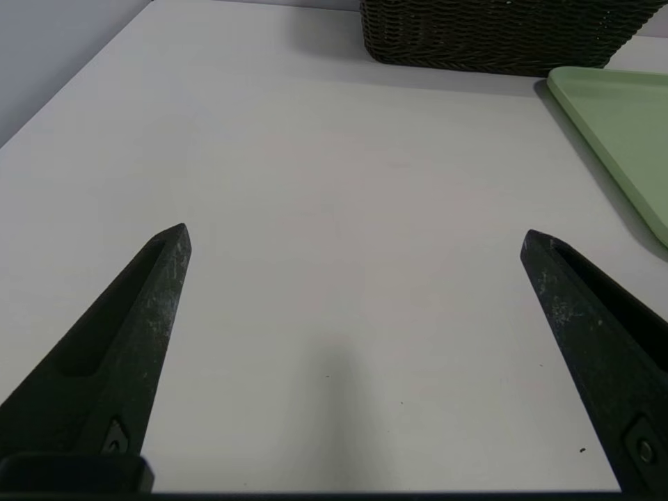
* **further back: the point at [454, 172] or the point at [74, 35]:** the point at [74, 35]
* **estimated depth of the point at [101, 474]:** 55mm
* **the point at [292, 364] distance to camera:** 198mm
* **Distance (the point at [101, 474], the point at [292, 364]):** 145mm
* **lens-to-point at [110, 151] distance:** 304mm
